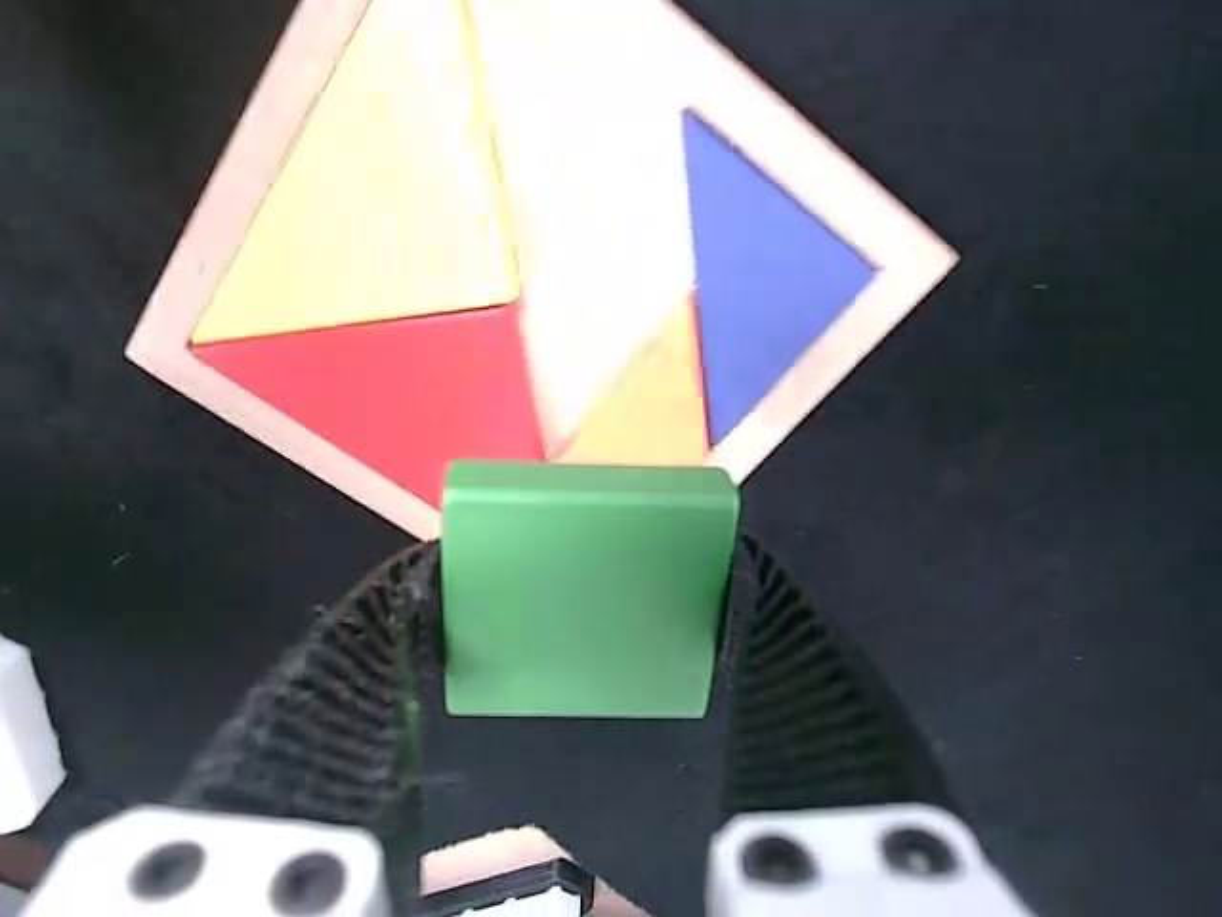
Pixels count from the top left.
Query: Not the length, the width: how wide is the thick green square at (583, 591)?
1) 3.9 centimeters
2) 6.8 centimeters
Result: 1) 3.9 centimeters
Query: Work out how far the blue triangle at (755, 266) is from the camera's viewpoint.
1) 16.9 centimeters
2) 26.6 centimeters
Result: 1) 16.9 centimeters
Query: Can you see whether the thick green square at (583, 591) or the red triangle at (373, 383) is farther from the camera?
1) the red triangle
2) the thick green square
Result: 1) the red triangle
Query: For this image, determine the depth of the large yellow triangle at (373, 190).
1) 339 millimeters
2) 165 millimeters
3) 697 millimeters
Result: 2) 165 millimeters
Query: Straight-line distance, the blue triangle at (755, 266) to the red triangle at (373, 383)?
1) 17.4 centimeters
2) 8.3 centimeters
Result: 2) 8.3 centimeters
